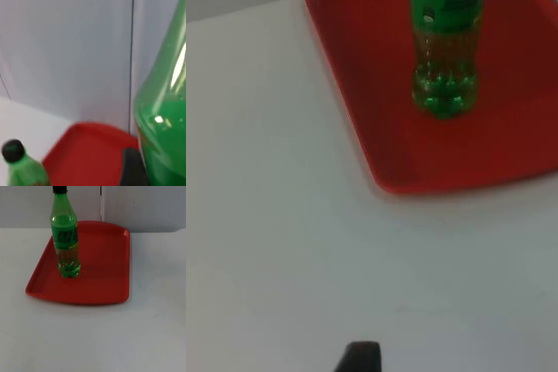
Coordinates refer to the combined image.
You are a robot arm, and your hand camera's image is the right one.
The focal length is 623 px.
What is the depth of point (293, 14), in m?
0.715
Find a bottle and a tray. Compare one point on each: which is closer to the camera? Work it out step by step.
Bottle: pixel (448, 48), depth ≈ 53.0 cm
Tray: pixel (548, 89), depth ≈ 60.5 cm
Comparison: 53.0 < 60.5
Closer to the camera: bottle
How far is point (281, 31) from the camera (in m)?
0.696
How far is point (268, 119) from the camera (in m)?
0.603
